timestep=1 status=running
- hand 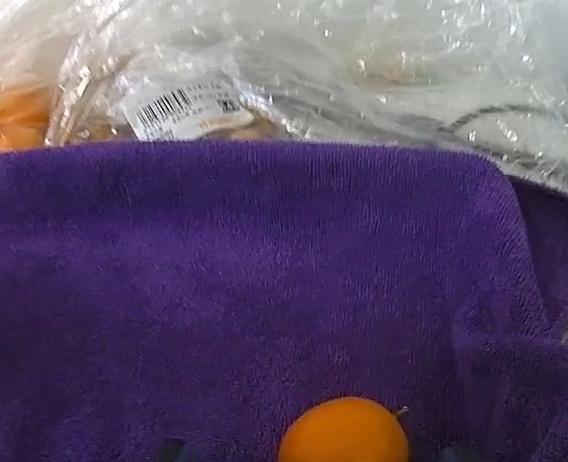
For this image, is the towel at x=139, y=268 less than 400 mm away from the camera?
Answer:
yep
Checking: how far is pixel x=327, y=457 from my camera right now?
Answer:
108 mm
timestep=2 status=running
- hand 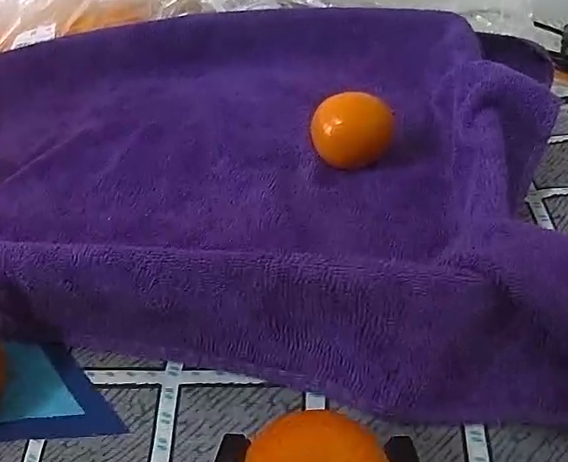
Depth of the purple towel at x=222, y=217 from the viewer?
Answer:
191 mm
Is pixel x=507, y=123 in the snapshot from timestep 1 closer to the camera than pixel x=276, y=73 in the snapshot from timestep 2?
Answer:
yep
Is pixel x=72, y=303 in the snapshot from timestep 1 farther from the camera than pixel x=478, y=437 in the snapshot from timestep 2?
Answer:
yep
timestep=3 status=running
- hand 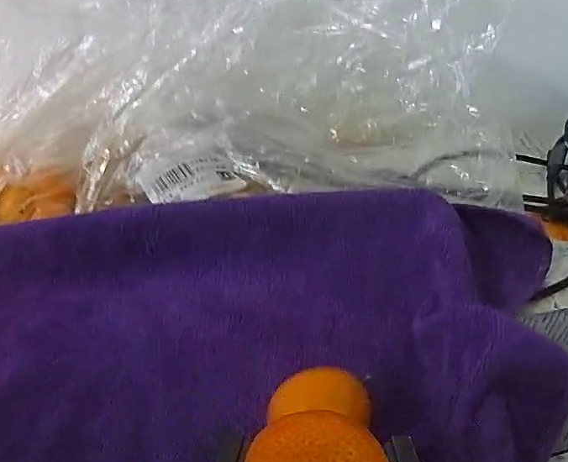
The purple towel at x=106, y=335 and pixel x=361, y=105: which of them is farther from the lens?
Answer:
pixel x=361, y=105
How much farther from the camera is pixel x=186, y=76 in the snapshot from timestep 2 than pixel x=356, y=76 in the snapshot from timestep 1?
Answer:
54 mm
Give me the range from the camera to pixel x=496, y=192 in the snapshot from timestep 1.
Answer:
164 mm
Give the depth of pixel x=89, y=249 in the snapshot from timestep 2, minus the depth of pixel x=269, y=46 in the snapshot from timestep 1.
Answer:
-94 mm
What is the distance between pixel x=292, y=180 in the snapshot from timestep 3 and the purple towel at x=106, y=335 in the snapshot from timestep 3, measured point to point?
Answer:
119 mm
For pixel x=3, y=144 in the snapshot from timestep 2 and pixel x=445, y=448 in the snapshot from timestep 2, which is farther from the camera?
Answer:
pixel x=3, y=144 in the snapshot from timestep 2
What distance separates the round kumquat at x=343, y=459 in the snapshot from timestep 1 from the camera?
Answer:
107 mm
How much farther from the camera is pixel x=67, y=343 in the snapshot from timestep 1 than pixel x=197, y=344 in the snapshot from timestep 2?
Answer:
26 mm
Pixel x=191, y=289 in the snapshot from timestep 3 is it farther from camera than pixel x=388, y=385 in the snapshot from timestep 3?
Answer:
yep
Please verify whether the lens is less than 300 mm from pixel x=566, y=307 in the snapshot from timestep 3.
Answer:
yep
